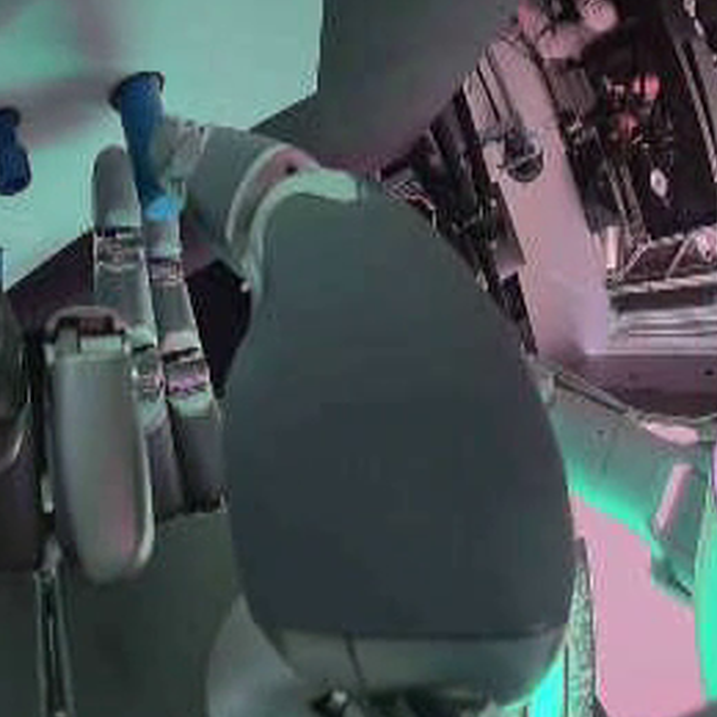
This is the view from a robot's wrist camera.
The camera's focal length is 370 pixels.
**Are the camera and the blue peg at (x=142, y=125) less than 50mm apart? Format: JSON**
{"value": false}

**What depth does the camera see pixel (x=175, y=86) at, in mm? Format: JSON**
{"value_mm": 121}

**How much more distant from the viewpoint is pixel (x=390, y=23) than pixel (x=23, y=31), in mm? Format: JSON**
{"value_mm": 128}

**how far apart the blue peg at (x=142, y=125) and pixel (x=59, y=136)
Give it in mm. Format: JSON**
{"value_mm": 42}

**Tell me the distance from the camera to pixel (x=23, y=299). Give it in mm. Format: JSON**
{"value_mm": 226}

